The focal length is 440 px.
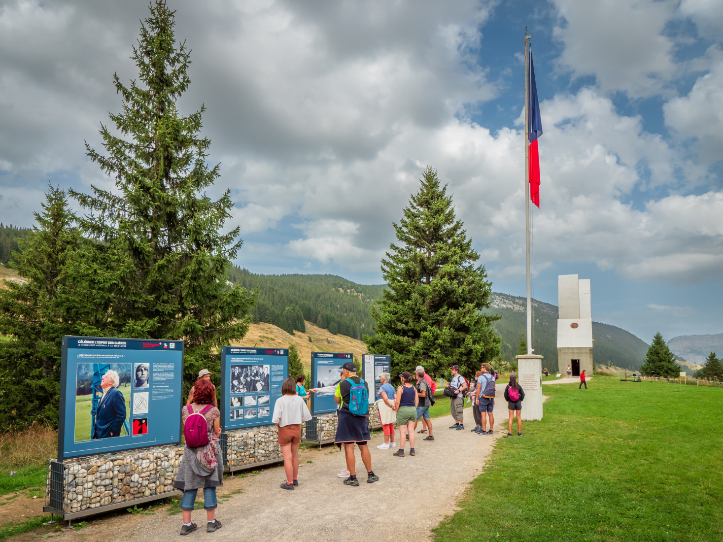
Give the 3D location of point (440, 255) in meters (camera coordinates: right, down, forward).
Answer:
(4.98, -0.96, 27.71)

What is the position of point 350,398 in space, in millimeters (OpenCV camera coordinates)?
(-218, 2413, 8190)

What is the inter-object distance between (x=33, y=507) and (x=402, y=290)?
2225 centimetres

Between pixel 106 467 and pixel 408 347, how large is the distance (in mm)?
20963

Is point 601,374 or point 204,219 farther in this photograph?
point 601,374

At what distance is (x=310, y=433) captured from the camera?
1230 cm

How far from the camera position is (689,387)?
3007 centimetres

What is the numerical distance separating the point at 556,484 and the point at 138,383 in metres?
7.54

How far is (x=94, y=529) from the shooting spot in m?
5.94

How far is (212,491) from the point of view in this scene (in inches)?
234

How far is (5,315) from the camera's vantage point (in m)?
17.2

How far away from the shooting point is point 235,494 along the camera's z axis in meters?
7.64

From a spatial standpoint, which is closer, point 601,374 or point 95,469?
point 95,469

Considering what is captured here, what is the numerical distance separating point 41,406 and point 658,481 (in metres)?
20.0

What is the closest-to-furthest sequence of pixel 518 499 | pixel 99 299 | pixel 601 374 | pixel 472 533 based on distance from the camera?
pixel 472 533
pixel 518 499
pixel 99 299
pixel 601 374

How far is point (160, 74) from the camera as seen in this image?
16717 millimetres

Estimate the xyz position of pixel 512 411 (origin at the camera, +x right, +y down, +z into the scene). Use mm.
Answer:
(4675, 4351, 13614)

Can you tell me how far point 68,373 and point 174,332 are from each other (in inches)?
338

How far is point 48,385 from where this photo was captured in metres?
16.0

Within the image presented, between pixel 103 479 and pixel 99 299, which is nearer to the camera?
pixel 103 479

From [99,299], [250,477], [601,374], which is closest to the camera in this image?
[250,477]

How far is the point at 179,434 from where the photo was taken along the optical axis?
763 centimetres

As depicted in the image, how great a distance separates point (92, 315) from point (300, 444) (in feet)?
25.8
